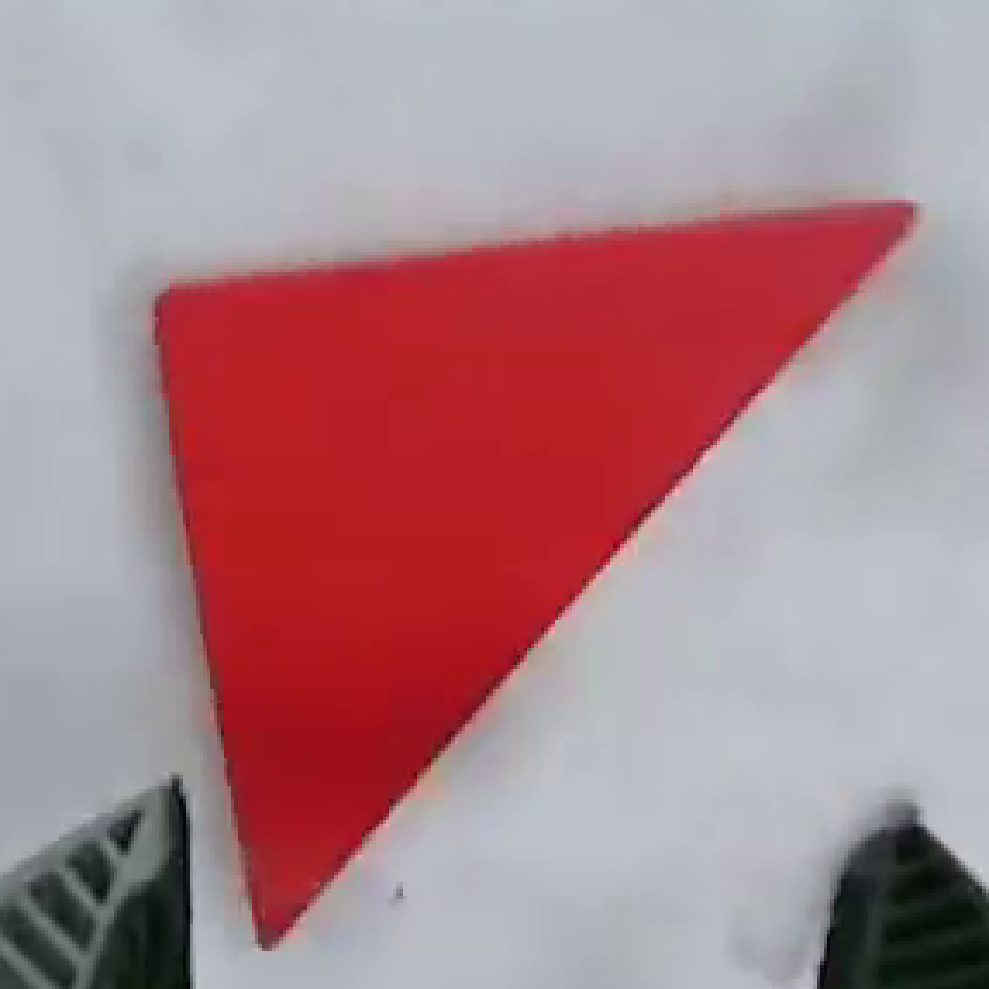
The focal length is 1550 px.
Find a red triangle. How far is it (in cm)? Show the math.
Pixel: (470, 484)
Edges: (253, 277), (590, 577)
Size in pixels = √((590 − 253)² + (577 − 277)²) = 451 px
Physical size ≈ 4.4 cm
Distance from the camera = focal length × physical size ÷ size in pixels = 1550 × 4.4 ÷ 451 = 15.1 cm
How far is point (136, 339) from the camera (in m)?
0.152
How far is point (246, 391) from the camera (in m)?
0.147
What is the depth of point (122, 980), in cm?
10.8
